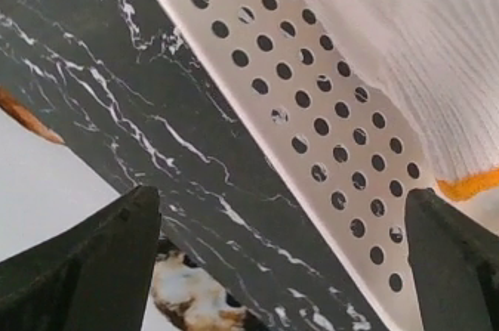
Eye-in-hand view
How far apart are the fingertips and the white storage basket located at [347, 154]? Give it in m. A rough figure will do.
From the end effector fingertips to the white storage basket located at [347, 154] it is 0.12 metres.
